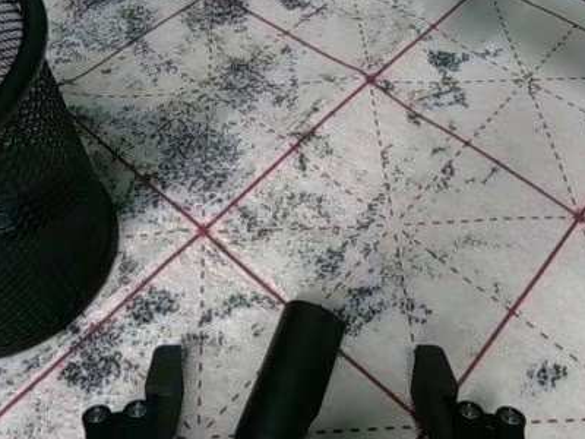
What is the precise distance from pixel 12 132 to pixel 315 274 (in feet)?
0.37

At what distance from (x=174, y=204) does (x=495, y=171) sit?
4.98 inches

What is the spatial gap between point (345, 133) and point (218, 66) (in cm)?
6.7

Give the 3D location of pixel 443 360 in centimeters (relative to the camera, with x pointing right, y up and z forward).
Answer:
(4.2, -3.9, 16.5)

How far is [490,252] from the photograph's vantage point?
0.21m

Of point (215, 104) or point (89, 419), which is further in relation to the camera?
point (215, 104)

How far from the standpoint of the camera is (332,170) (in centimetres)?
22.9

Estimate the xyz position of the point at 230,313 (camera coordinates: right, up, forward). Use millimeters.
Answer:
(-21, -32, 199)

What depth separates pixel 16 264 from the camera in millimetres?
159

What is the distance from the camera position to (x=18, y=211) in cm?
14.7

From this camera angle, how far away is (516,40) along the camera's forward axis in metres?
0.27

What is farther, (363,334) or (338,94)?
(338,94)

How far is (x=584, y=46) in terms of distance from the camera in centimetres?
26.9

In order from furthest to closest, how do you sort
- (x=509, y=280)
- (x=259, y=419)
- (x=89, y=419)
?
(x=509, y=280) > (x=259, y=419) > (x=89, y=419)

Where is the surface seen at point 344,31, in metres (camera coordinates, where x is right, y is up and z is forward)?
(0.025, 0.089, 0.269)

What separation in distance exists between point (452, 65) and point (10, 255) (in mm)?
199

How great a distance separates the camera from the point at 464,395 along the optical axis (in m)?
0.19

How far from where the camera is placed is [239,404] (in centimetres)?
18.4

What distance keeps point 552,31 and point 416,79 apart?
0.08 m

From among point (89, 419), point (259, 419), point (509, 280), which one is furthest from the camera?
point (509, 280)

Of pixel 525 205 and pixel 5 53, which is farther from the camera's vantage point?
pixel 525 205

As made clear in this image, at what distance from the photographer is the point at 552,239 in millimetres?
216

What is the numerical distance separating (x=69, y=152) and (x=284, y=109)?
104mm
